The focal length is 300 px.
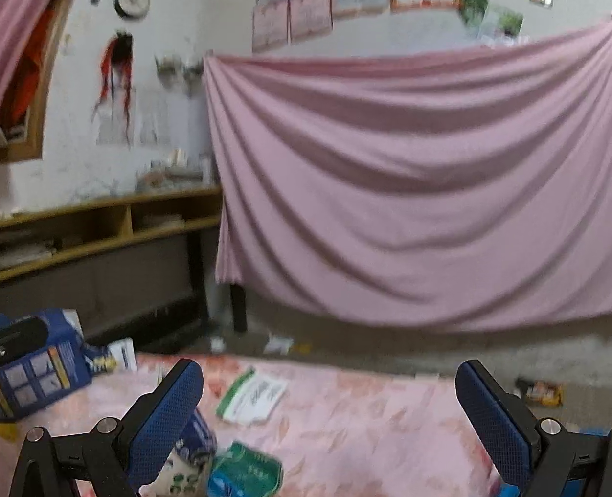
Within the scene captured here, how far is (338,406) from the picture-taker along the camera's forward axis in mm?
267

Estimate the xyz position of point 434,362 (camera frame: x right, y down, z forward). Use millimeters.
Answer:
(510, 450, 1062)

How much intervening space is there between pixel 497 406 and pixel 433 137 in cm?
99.7

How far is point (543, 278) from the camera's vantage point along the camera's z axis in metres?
0.75

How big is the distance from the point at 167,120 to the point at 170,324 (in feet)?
3.37

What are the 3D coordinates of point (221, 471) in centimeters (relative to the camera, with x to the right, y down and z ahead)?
(-6.7, 16.4, 17.4)

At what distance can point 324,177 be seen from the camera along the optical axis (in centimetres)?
108.7

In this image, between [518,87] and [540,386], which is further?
[540,386]

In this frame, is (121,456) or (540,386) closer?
(121,456)

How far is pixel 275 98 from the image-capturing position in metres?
1.11

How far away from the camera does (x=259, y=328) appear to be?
4.748 feet

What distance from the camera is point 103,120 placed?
3.301 ft

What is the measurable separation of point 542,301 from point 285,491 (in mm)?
983

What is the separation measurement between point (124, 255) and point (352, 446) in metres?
1.32

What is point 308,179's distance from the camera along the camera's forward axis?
1.10m

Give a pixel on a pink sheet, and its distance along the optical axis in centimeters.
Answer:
(426, 182), 92.2 centimeters

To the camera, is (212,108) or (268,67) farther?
(212,108)

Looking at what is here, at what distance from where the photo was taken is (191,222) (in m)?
1.15
